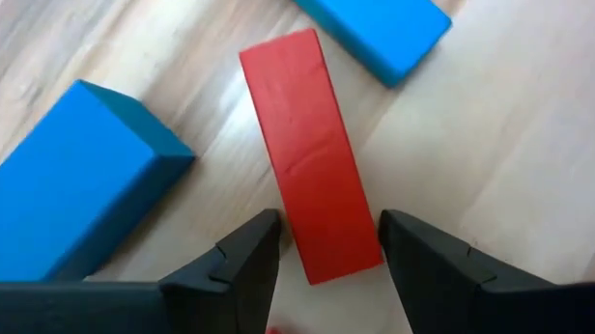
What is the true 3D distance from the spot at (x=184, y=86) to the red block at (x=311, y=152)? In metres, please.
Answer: roughly 0.052 metres
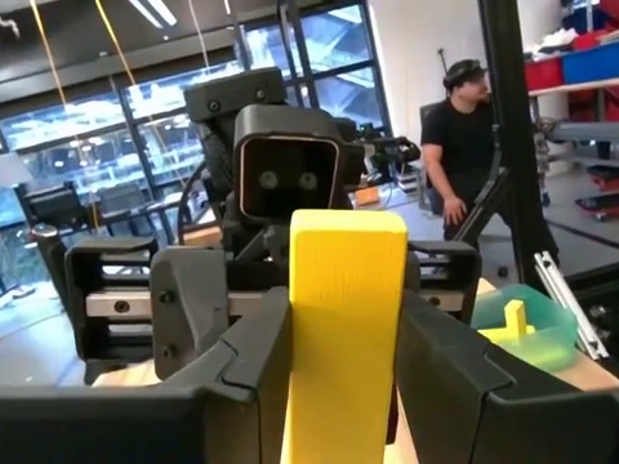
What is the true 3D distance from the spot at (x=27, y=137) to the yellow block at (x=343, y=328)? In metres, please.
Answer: roughly 4.481 metres
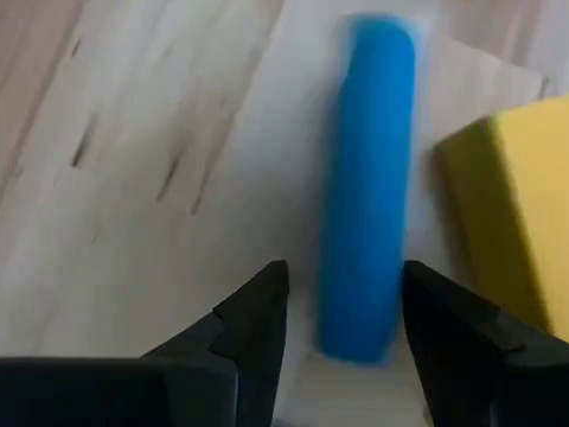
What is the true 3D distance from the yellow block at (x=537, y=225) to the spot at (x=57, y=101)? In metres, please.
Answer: roughly 0.129 metres
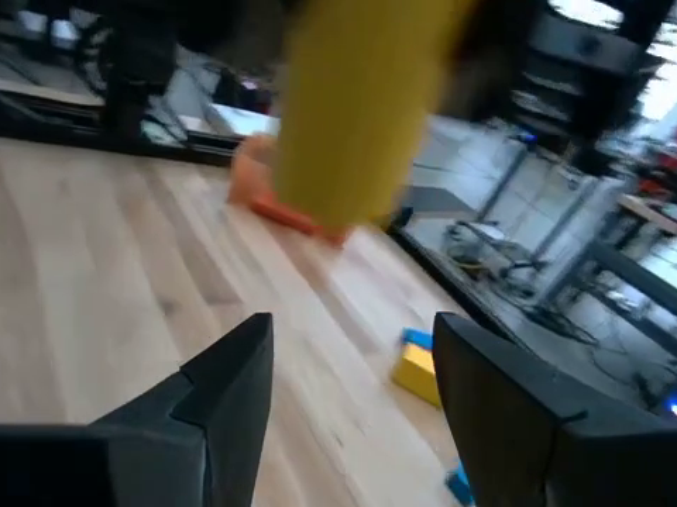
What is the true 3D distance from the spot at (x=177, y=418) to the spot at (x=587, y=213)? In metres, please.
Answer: roughly 3.516 metres
